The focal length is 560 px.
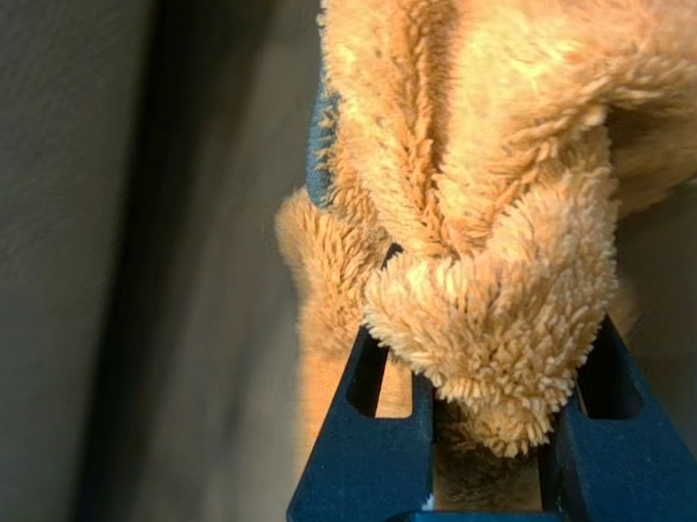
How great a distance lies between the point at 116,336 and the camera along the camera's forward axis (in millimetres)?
239

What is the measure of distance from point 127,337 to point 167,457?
0.162 feet

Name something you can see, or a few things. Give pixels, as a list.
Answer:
- cloth (516, 167)

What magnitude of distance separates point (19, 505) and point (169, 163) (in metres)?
0.15

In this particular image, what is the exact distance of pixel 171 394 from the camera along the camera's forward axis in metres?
0.22

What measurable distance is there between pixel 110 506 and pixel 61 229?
5.12 inches

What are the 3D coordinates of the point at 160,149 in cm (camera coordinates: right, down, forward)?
(-6.5, -3.9, 20.9)

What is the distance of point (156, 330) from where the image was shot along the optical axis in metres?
0.22

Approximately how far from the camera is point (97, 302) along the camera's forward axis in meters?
0.22

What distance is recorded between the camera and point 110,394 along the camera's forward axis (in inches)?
9.71

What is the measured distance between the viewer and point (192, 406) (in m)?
0.21

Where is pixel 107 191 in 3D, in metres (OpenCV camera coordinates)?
(-0.081, -0.024, 0.204)

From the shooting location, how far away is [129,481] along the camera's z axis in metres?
0.24

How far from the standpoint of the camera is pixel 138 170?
217 mm
